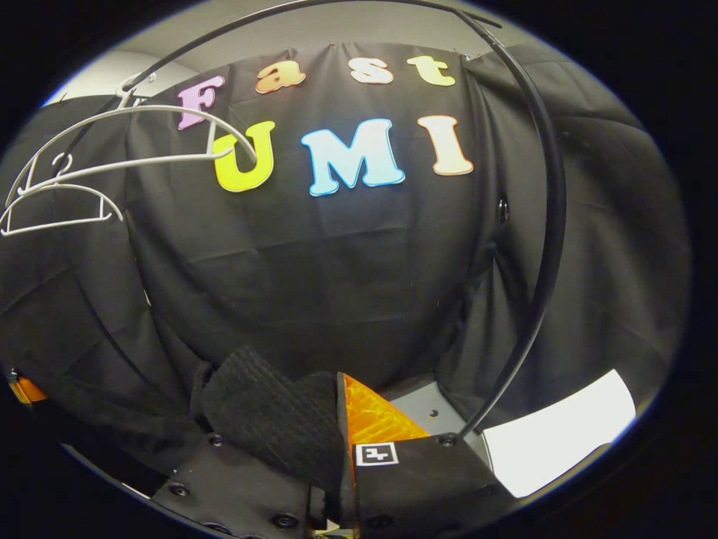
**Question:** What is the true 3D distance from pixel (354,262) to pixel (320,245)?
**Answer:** 13.5 centimetres

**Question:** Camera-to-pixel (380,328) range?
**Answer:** 90.5 centimetres

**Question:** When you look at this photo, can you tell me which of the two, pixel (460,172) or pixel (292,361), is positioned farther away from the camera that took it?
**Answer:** pixel (292,361)

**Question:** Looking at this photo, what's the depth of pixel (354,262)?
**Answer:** 83.9 centimetres

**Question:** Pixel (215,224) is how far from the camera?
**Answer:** 75.1 centimetres

